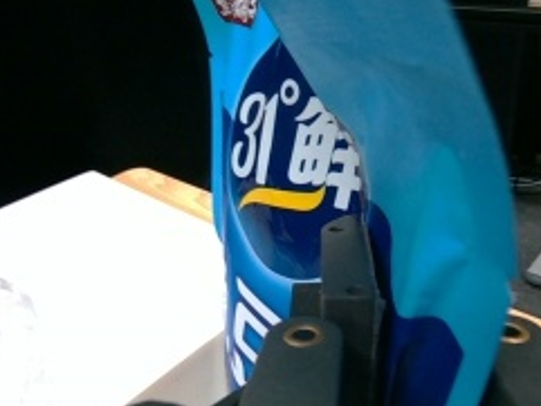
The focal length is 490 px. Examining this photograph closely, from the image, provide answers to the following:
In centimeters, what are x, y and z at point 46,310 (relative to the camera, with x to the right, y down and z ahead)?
(-18.3, 9.0, 42.4)

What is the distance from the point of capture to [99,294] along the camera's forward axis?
434 millimetres

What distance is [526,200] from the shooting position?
163.5cm

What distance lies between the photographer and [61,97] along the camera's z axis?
1.314 meters

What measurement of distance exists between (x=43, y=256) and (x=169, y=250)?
123 mm

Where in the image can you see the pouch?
(353,178)

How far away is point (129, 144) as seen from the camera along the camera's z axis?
1473 millimetres

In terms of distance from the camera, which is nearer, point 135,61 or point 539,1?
point 539,1

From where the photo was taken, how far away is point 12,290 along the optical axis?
0.316 m

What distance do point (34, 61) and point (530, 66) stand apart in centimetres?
141.2

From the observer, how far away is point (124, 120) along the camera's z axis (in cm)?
144.5

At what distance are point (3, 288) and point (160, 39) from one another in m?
1.245

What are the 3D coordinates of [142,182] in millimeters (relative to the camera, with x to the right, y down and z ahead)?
(-161, -25, 652)

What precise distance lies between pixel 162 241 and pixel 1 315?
212 millimetres

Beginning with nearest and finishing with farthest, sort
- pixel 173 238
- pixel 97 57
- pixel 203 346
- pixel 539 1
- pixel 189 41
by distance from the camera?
pixel 203 346, pixel 173 238, pixel 539 1, pixel 97 57, pixel 189 41

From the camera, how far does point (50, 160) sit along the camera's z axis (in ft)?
4.426

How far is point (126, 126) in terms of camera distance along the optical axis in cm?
145.4

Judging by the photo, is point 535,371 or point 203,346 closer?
point 535,371
